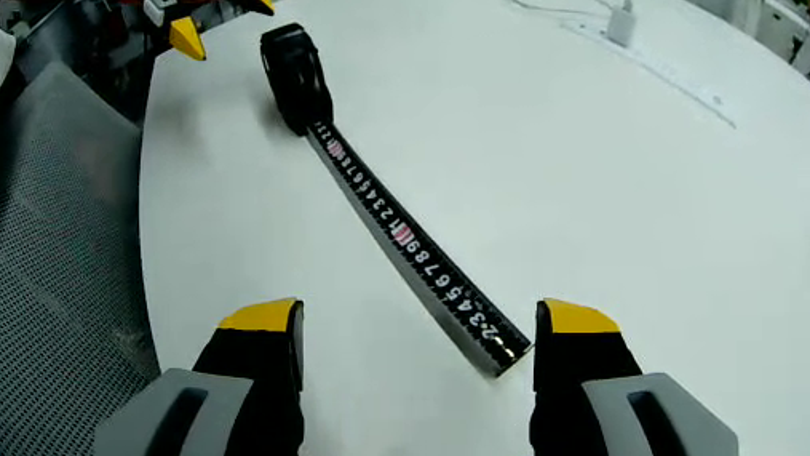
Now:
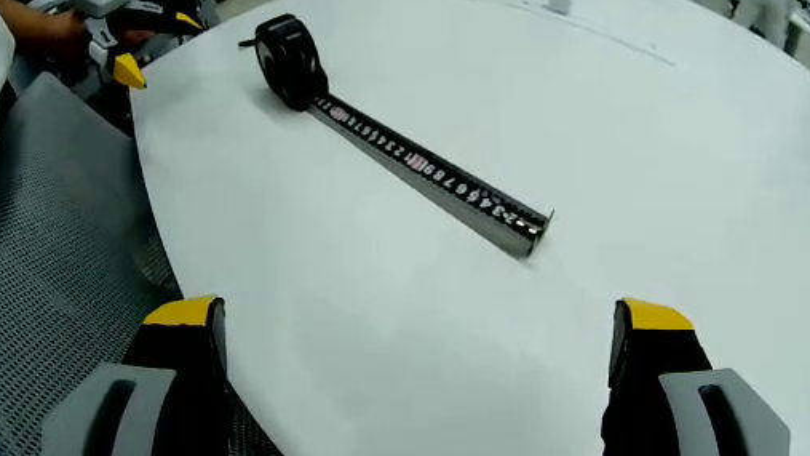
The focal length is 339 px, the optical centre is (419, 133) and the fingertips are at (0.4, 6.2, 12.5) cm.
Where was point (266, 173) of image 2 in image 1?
[246, 206]
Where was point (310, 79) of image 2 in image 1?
[313, 100]
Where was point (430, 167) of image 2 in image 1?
[415, 244]
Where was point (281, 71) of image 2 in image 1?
[281, 89]
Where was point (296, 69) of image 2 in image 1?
[295, 90]
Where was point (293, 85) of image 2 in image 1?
[289, 108]
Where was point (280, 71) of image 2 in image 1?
[281, 89]
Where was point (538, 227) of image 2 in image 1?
[517, 350]
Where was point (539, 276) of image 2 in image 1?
[502, 401]
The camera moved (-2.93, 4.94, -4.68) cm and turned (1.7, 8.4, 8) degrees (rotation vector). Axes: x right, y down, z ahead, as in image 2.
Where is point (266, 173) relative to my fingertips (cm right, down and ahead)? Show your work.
In image 1: (246, 206)
Lens distortion: too large to triangulate
Depth ≈ 25.1 cm
Right of the camera ≈ -12.3 cm
Down from the camera ≈ 3.2 cm
From the fingertips = (right, down, depth) - fingertips = (-12.3, 3.2, 25.1) - (0.4, 6.2, 12.5) = (-12.7, -3.0, 12.6) cm
Between the fingers? no
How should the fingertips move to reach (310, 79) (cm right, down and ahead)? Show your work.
In image 1: (313, 100)
Lens distortion: small
Corrected for the turn = (313, 100) rotated by (-1.7, -8.4, -8) degrees = (253, 128)
Shift in x = 253 - 310 = -57 px
Pixels from centre = 253 - 419 = -166 px
Depth = (focal length · move right - pixels from centre · move ahead) / shift = (339 · (-2.93) - (-166) · (-4.68)) / (-57) = (-993.27 - 776.88) / (-57) = -1770.15 / (-57) = 31.1 cm
Right of the camera ≈ -10.5 cm
Down from the camera ≈ -5.2 cm
From the fingertips = (right, down, depth) - fingertips = (-10.5, -5.2, 31.1) - (0.4, 6.2, 12.5) = (-10.9, -11.4, 18.6) cm
Between the fingers? no
